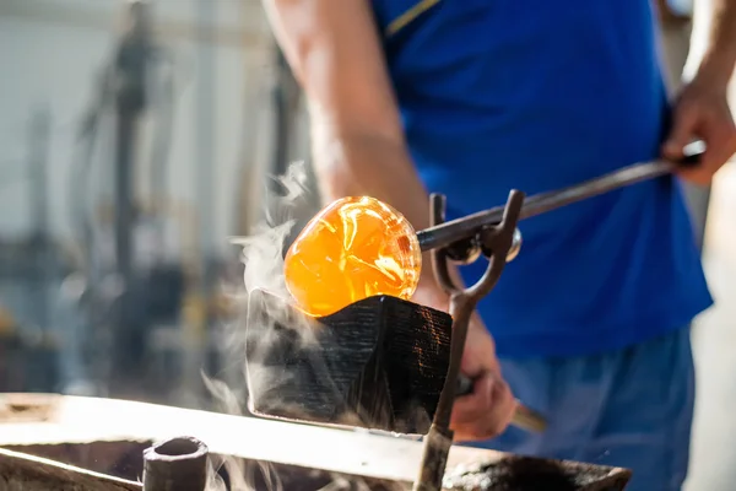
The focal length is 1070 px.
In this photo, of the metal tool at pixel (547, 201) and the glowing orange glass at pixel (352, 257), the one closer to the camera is the glowing orange glass.
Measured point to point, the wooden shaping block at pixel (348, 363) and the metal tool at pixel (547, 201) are 53.2 cm apart.
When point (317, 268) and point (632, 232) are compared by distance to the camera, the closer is point (317, 268).
